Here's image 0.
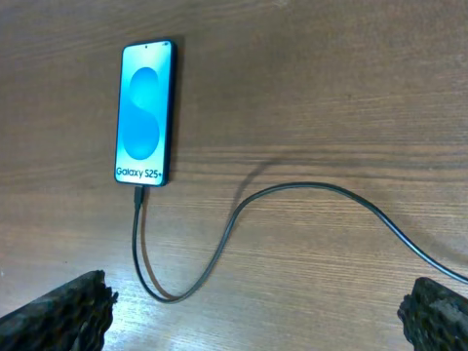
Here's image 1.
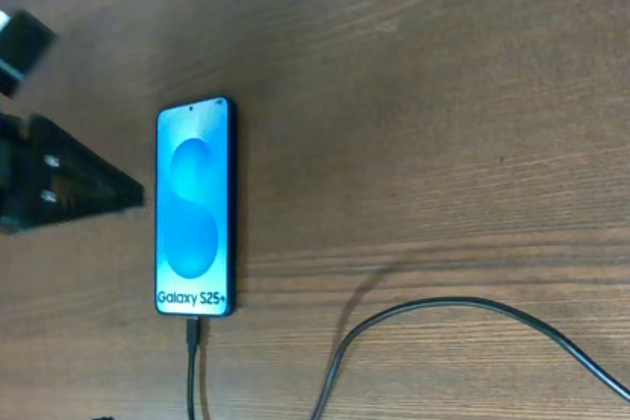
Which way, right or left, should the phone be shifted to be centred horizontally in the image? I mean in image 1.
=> Right
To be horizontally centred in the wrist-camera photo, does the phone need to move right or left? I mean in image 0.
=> Right
